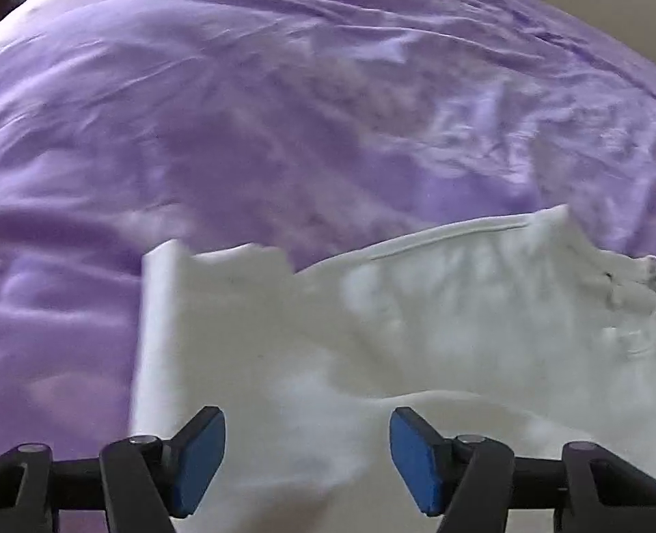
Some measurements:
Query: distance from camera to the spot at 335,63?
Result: Roughly 424 millimetres.
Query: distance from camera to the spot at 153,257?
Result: Roughly 234 millimetres.
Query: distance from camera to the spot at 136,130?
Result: Roughly 287 millimetres.
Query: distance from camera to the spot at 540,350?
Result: Roughly 329 millimetres.
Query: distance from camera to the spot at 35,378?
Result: Roughly 171 millimetres.
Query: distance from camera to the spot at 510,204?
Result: Roughly 403 millimetres.
